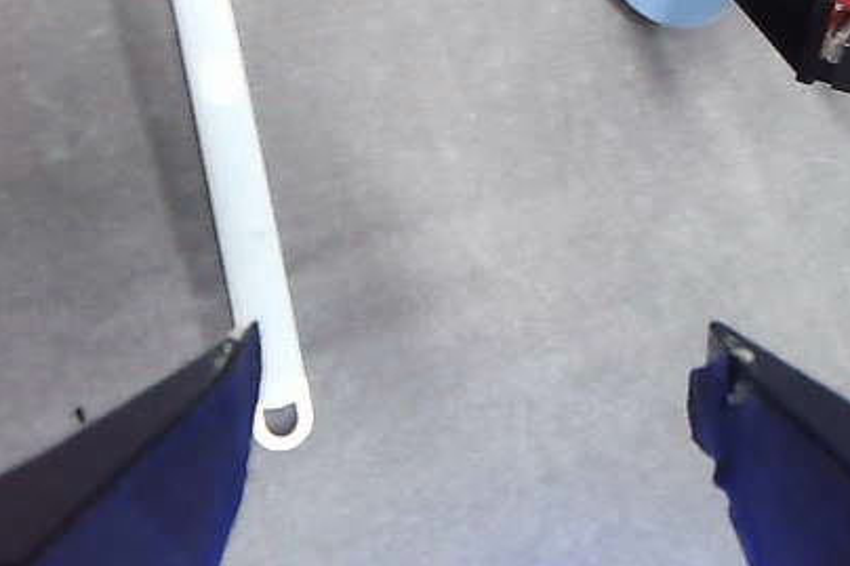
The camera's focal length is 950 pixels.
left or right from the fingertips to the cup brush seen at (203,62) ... Left
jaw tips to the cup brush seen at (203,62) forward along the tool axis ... 0.214 meters
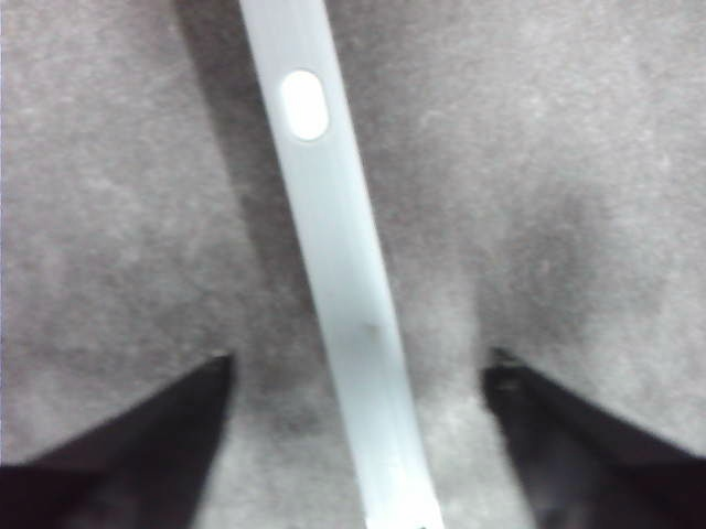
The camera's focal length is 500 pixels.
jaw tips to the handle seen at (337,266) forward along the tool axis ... 0.010 meters
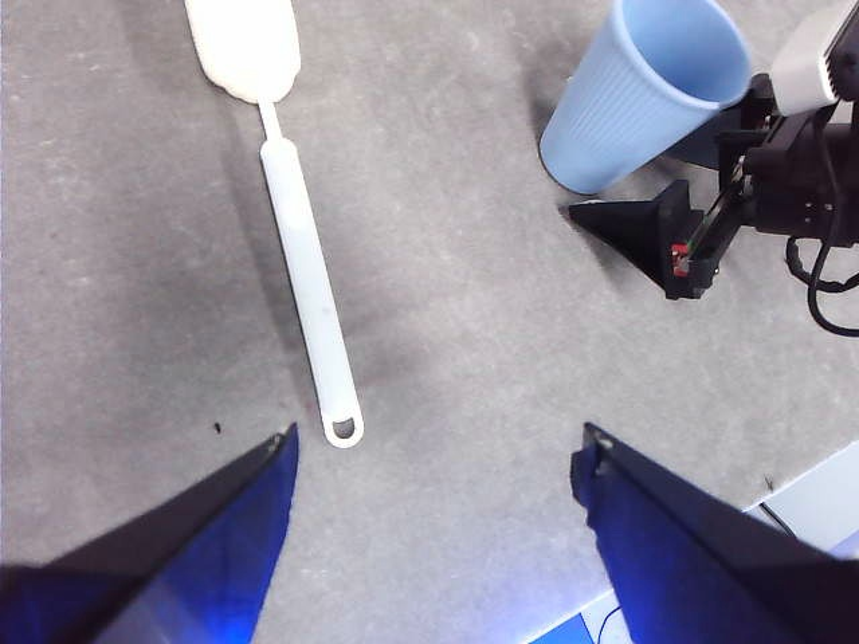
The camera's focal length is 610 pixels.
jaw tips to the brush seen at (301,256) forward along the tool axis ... 0.202 meters
